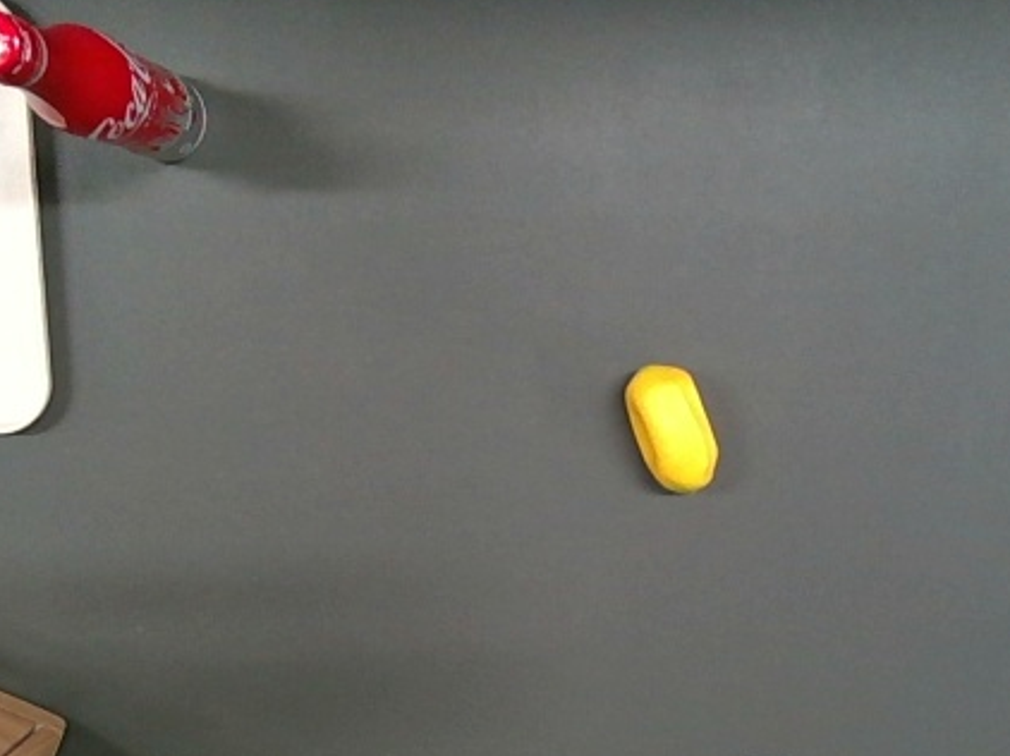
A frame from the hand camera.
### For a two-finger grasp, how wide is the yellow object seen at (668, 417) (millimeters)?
46

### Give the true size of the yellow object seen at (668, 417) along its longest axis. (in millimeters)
80

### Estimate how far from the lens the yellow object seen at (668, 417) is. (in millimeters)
547

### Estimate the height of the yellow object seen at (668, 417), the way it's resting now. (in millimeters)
47

